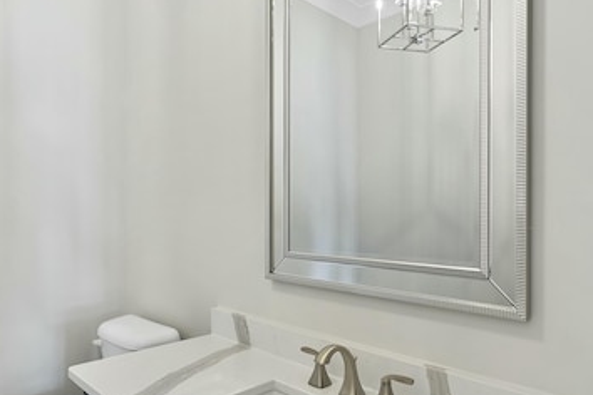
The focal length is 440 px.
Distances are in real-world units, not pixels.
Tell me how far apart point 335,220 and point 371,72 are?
409 mm

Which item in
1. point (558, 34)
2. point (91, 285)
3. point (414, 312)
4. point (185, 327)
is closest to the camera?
point (558, 34)

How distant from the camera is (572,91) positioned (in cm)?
85

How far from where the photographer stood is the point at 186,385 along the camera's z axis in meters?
1.07

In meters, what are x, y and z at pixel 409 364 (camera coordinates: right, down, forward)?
(0.26, 0.39, 1.01)

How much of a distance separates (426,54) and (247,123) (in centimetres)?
65

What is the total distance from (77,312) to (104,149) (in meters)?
0.79

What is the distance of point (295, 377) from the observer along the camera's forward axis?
1.15 meters

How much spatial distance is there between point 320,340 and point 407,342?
258 millimetres

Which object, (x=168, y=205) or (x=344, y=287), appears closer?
(x=344, y=287)

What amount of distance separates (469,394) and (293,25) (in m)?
1.11

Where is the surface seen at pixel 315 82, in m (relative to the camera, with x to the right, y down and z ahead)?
(0.05, -0.34, 1.32)

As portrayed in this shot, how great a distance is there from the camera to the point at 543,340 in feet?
2.83

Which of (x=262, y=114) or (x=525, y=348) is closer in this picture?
(x=525, y=348)

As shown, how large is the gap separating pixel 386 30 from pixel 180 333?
1344mm

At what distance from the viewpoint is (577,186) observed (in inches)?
33.1

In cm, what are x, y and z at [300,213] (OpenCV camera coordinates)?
(1, 5, 133)

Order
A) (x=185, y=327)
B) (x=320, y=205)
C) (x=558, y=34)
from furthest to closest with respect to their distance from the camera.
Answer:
1. (x=185, y=327)
2. (x=320, y=205)
3. (x=558, y=34)

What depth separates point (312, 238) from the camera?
1292 mm

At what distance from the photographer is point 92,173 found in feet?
6.76

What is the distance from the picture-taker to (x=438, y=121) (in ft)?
3.41

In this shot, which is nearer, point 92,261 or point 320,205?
point 320,205

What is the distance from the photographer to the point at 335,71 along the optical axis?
1277 millimetres
